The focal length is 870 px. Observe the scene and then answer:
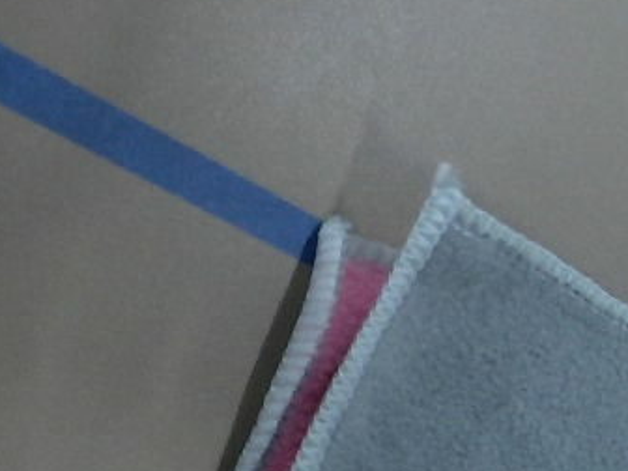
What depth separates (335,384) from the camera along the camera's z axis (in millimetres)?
182

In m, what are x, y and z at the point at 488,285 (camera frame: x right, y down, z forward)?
(0.041, 0.012, 0.206)

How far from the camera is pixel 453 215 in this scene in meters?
0.204

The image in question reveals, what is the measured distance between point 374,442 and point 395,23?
3.68 inches

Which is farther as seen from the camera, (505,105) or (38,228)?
(505,105)

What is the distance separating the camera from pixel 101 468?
164 mm

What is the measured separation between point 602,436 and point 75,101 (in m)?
0.151

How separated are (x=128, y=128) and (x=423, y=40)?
0.245 feet

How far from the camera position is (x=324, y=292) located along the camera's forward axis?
0.182 meters

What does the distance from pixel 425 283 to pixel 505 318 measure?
0.080 ft

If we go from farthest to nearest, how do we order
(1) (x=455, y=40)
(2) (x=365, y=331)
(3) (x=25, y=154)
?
1. (1) (x=455, y=40)
2. (2) (x=365, y=331)
3. (3) (x=25, y=154)

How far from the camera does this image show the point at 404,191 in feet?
0.654

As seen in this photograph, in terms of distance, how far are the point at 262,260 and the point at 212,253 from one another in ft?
0.038

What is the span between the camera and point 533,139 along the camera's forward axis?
0.219 metres

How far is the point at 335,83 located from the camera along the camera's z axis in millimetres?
191

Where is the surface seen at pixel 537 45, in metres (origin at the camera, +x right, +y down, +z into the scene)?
(0.055, -0.047, 0.220)

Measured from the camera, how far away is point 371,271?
19.0cm

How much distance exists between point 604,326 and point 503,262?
0.117ft

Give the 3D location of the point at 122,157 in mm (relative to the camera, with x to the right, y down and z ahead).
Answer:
(-37, -15, 167)

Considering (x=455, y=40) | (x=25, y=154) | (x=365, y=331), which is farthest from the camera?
(x=455, y=40)

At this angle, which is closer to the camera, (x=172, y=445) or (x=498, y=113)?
(x=172, y=445)

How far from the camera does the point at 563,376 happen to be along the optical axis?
0.215 meters

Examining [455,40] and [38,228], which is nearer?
[38,228]
